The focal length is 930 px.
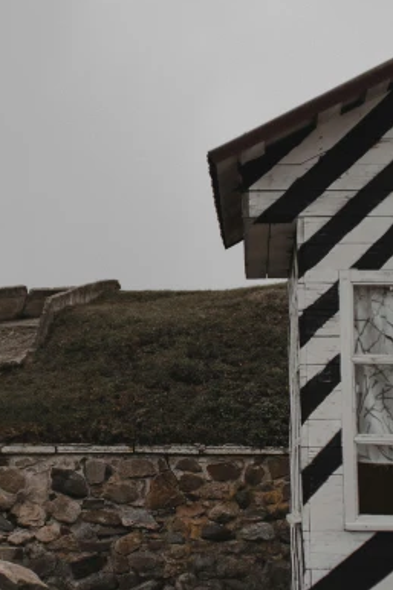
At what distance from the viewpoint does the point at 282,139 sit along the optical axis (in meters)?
5.26

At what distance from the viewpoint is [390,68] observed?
202 inches

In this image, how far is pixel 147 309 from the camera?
1625 cm

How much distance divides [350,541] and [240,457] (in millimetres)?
6424

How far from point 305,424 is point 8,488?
7.13 metres

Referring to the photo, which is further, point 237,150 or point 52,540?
point 52,540

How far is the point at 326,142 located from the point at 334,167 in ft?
0.48

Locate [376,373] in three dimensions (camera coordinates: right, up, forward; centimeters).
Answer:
(95, -42, 494)

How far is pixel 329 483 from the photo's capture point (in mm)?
4757

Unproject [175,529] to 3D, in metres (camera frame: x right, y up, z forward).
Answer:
(-0.25, -2.74, 10.75)

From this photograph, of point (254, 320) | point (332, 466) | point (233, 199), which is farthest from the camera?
point (254, 320)

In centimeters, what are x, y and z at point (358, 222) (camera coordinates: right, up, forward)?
(88, 39, 512)

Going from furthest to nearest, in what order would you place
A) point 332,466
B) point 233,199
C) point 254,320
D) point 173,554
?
point 254,320 > point 173,554 > point 233,199 > point 332,466

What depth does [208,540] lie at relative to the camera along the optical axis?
10.7 m

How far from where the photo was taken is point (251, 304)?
50.6 feet

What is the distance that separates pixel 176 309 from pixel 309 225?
434 inches

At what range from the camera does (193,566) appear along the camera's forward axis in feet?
34.6

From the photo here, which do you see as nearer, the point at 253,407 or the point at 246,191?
the point at 246,191

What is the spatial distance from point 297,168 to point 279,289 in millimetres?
10783

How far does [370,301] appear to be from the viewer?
503 centimetres

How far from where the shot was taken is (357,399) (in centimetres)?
489

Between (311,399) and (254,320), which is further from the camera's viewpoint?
(254,320)

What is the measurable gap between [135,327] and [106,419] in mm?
3218
